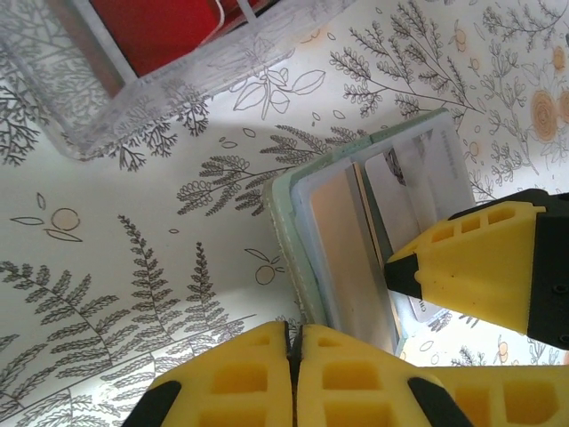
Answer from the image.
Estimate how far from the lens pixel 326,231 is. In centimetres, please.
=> 11.6 cm
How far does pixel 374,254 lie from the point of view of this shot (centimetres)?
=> 14.7 cm
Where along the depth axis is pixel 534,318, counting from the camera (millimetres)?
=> 137 mm
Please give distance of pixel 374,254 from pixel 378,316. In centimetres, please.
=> 2.5 cm
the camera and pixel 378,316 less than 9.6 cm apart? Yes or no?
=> No
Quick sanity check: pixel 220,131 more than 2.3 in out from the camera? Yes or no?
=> Yes
